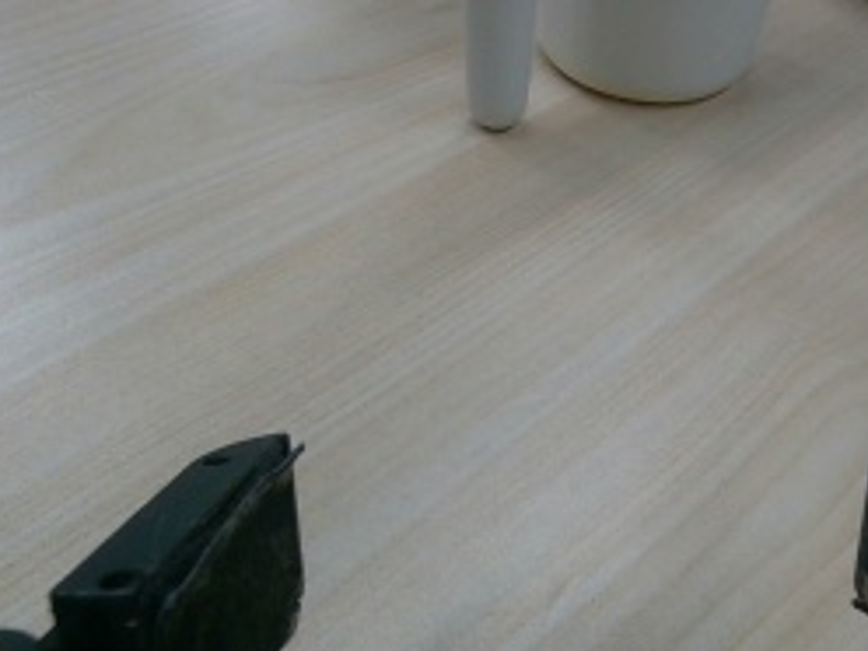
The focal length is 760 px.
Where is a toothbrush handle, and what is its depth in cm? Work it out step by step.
Location: (509, 82)
Opposite edges: (467, 64), (530, 64)
Span in pixels = 530 - 467 = 63 px
Physical span ≈ 1.7 cm
Depth = focal length · physical span / span in pixels = 760 · 1.7 / 63 = 20.5 cm
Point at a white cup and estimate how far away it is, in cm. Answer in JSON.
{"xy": [652, 50], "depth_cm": 22.0}
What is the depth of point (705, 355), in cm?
17.3
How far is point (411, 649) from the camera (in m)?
0.128
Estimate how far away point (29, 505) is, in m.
0.139
